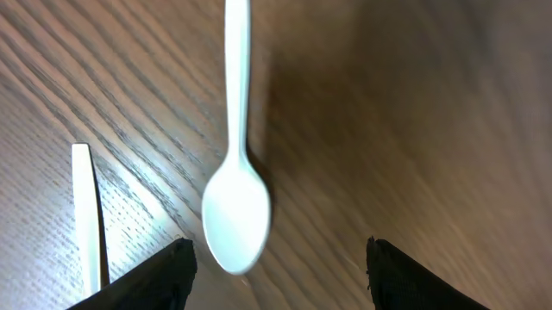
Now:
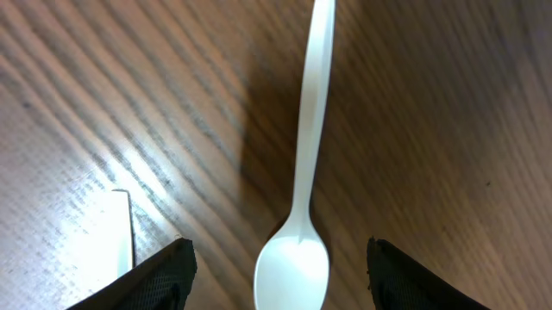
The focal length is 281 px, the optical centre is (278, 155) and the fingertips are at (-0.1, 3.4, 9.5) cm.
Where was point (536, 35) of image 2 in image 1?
out of view
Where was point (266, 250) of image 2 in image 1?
[210, 189]
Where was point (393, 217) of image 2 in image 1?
[326, 155]
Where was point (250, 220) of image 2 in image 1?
[198, 165]
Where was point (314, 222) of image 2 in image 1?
[253, 163]
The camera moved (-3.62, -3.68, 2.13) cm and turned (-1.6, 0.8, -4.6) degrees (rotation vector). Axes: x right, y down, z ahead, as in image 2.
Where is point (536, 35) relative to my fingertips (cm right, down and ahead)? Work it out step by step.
In image 1: out of view, so can't triangulate
Depth by eye ≈ 14.0 cm
Right of the camera = (x − centre x) × depth / focal length = (536 − 278) × 14.0 / 281 = 12.9 cm
Down from the camera = (y − centre y) × depth / focal length = (35 − 155) × 14.0 / 281 = -6.0 cm
Offset = (right, down, depth) − fingertips = (12.9, -6.0, 14.0) − (-0.1, 3.4, 9.5) = (13.0, -9.4, 4.5) cm
Would the fingertips close on that exact spot? no
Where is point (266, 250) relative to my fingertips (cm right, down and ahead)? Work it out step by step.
In image 1: (210, 189)
Lens distortion: small
Corrected for the turn = (210, 189) rotated by (1.6, -0.8, 4.6) degrees = (204, 175)
Parallax in y = 175 − 250 = -75 px
Pixels from centre = 175 − 155 = 20 px
Depth = (focal length × move down − pixels from centre × move ahead) / parallax = (281 × (-3.68) − 20 × 2.13) / (-75) = (-1034.08 − 42.6) / (-75) = -1076.68 / (-75) = 14.4 cm
Right of the camera = (x − centre x) × depth / focal length = (266 − 278) × 14.4 / 281 = -0.6 cm
Down from the camera = (y − centre y) × depth / focal length = (250 − 155) × 14.4 / 281 = 4.9 cm
Offset = (right, down, depth) − fingertips = (-0.6, 4.9, 14.4) − (-0.1, 3.4, 9.5) = (-0.5, 1.5, 4.9) cm
Would the fingertips close on that exact spot? no
